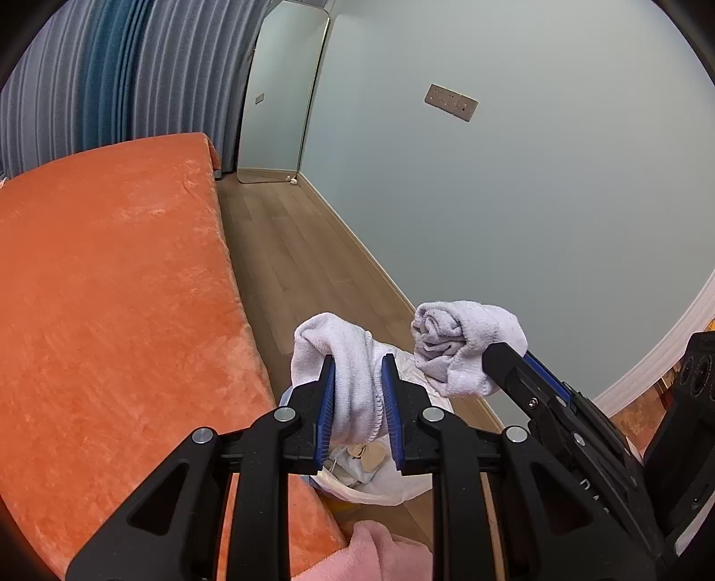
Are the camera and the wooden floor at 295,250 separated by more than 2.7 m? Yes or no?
No
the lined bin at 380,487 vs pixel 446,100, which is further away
Pixel 446,100
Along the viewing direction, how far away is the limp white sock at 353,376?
About 10.8 cm
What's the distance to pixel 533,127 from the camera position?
About 62.4 cm
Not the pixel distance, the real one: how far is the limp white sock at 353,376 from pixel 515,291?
About 89.5 cm
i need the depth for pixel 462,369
About 13.1 cm
